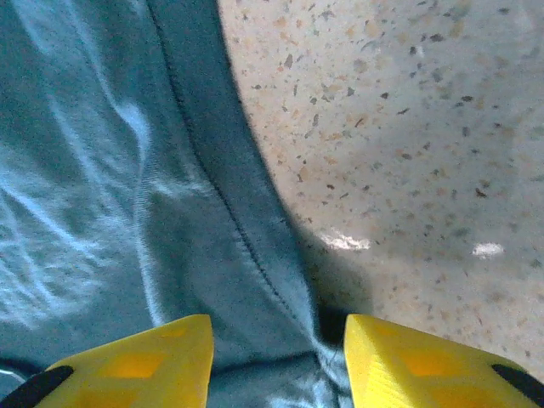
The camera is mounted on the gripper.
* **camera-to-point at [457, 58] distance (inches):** 3.0
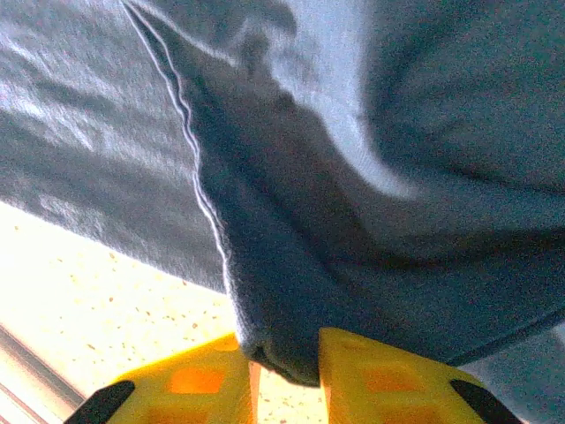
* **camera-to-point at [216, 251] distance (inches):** 5.5
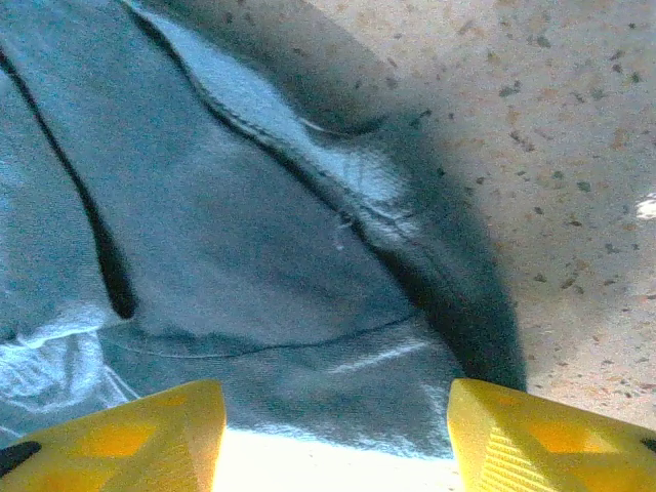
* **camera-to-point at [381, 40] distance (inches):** 3.1
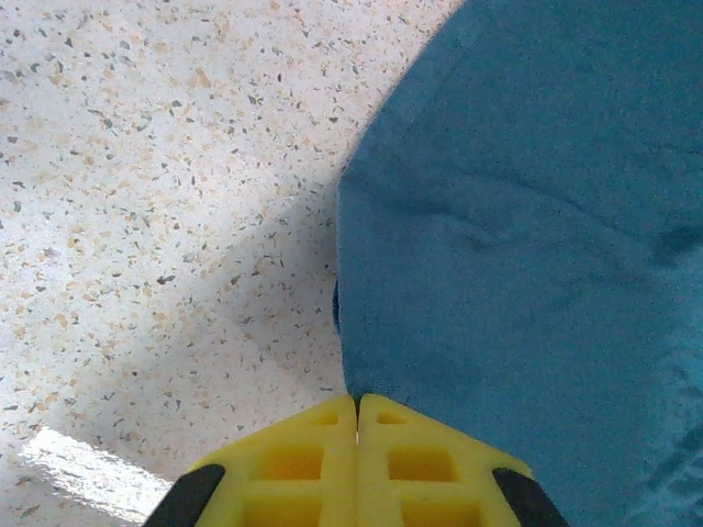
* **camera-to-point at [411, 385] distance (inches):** 8.9
